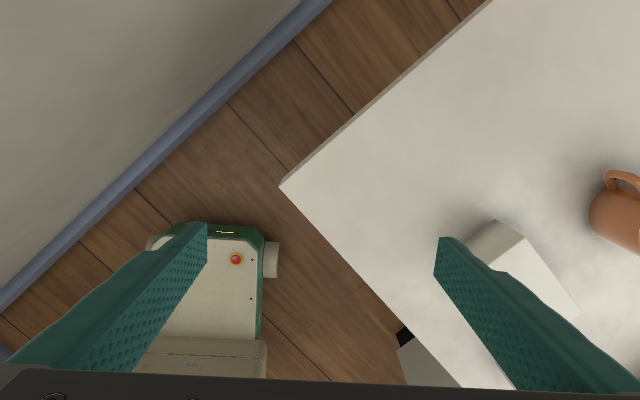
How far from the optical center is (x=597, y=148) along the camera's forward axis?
20.00 inches

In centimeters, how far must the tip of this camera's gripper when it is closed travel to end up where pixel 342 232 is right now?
32.5

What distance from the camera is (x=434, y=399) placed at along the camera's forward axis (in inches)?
2.78

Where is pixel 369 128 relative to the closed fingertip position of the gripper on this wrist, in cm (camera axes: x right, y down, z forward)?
(6.5, -12.5, 28.8)

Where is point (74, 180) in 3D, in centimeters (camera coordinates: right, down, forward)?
(-62.3, -4.9, 92.7)

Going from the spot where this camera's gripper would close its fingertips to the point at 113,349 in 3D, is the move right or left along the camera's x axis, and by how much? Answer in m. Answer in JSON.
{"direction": "left", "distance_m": 0.061}

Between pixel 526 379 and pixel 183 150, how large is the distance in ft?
4.510

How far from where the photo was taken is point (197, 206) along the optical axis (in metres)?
1.398

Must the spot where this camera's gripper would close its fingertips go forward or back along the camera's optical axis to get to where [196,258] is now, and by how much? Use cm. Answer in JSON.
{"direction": "back", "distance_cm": 2.3}

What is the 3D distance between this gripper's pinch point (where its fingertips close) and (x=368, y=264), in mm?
350

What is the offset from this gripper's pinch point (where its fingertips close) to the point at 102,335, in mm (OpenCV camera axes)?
(-62, 9, -106)

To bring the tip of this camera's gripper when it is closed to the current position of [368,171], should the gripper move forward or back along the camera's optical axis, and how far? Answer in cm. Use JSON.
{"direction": "forward", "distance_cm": 30.2}

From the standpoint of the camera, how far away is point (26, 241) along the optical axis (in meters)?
1.062

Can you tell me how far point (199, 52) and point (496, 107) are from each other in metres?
0.650

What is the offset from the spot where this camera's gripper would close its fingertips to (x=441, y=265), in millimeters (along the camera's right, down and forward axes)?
(65, 8, -7)

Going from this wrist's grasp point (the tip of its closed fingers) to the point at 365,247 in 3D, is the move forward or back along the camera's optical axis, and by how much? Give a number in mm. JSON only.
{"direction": "forward", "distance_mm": 329}

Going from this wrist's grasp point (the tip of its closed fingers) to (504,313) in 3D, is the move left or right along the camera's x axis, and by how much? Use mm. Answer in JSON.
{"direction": "right", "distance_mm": 66}

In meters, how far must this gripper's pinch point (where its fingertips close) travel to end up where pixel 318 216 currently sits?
0.316

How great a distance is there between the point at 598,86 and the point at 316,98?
935mm

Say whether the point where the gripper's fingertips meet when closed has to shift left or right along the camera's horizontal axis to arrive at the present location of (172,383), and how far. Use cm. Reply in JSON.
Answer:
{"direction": "left", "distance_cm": 3.0}
